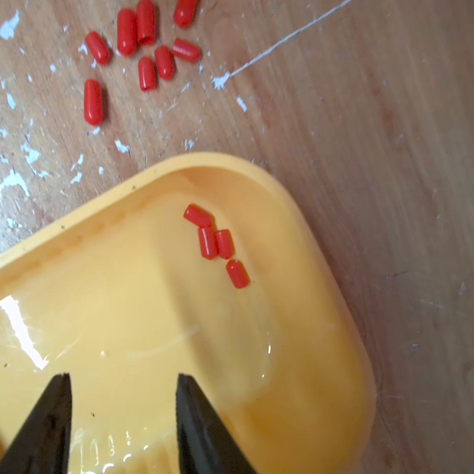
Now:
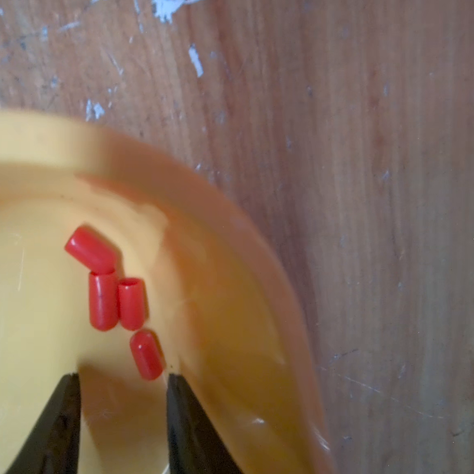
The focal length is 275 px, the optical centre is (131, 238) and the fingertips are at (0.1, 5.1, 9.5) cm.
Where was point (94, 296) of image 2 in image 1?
[202, 239]
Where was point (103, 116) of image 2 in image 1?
[193, 145]
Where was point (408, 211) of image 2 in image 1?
[431, 159]
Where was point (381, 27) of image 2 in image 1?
[370, 44]
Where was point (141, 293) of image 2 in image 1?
[228, 237]
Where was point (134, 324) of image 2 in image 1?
[227, 255]
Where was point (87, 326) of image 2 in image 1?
[200, 257]
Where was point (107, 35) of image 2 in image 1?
[191, 105]
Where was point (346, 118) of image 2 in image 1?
[355, 108]
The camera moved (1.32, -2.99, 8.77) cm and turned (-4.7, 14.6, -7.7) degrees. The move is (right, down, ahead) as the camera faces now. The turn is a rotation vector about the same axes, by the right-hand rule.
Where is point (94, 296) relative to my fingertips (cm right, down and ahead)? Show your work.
Same point in image 1: (202, 239)
Lens distortion: small
With the camera's turn undone = (202, 239) rotated by (4.7, -14.6, 7.7) degrees = (131, 221)
Disparity in y = 221 - 296 = -75 px
Pixels from centre = 221 - 238 = -17 px
Depth = (focal length * move down - pixels from centre * move ahead) / disparity = (275 * (-2.99) - (-17) * 8.77) / (-75) = (-822.25 - (-149.09)) / (-75) = -673.16 / (-75) = 9.0 cm
Right of the camera: about -1.2 cm
Down from the camera: about 1.7 cm
Offset = (right, down, depth) - fingertips = (-1.2, 1.7, 9.0) - (0.1, 5.1, 9.5) = (-1.3, -3.4, -0.5) cm
Between the fingers? no
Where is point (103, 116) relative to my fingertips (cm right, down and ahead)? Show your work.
Same point in image 1: (193, 145)
Lens distortion: small
With the camera's turn undone = (193, 145) rotated by (4.7, -14.6, 7.7) degrees = (136, 127)
Disparity in x = 136 - 103 = 33 px
Pixels from centre = 136 - 131 = 5 px
Depth = (focal length * move right - pixels from centre * move ahead) / disparity = (275 * 1.32 - 5 * 8.77) / 33 = (363 - 43.85) / 33 = 319.15 / 33 = 9.7 cm
Right of the camera: about -1.0 cm
Down from the camera: about -4.0 cm
Offset = (right, down, depth) - fingertips = (-1.0, -4.0, 9.7) - (0.1, 5.1, 9.5) = (-1.1, -9.1, 0.2) cm
Between the fingers? no
